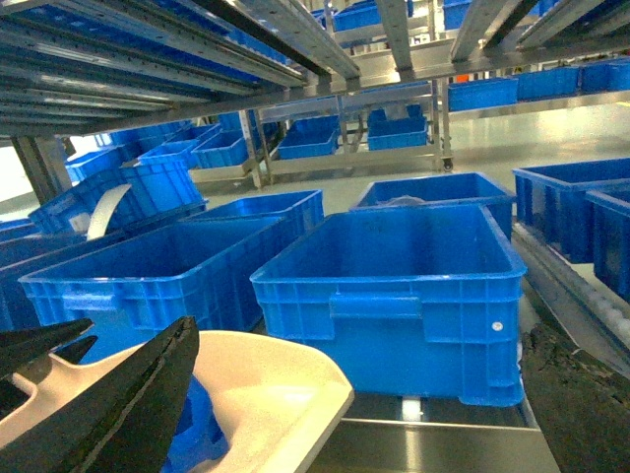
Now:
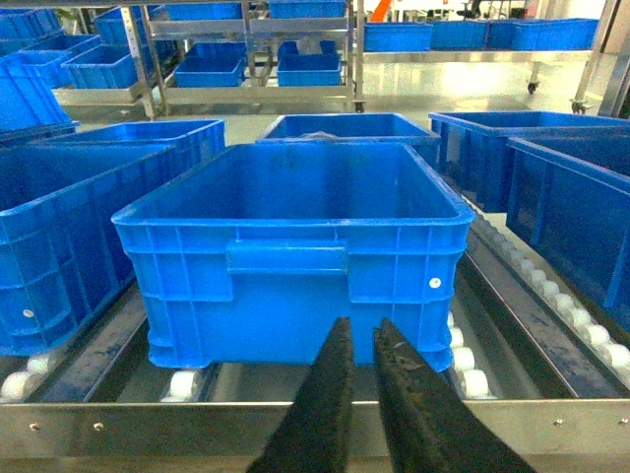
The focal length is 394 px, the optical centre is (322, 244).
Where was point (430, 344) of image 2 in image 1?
[499, 380]
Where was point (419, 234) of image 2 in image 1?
[478, 286]
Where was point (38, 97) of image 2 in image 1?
[183, 184]
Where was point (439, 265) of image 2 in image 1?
[499, 311]
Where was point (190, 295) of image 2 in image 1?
[303, 334]
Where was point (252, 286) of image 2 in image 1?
[349, 328]
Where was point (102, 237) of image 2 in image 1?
[235, 292]
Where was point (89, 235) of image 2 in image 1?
[227, 290]
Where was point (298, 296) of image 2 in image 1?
[384, 336]
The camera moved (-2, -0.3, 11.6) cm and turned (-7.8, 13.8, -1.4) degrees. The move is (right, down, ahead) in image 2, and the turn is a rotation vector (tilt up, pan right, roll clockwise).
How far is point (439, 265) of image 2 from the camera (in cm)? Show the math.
Same point in image 1: (499, 311)
Lens distortion: small
With the camera's turn undone = (499, 311) rotated by (7.8, -13.8, 1.4) degrees = (392, 256)
Disparity in x = 392 - 439 = -47 px
Pixels from centre = 392 - 322 = 70 px
Depth = (focal length * move right - pixels from centre * move ahead) / disparity = (394 * (-2) - 70 * 11.6) / (-47) = (-788 - 812) / (-47) = -1600 / (-47) = 34.0 cm
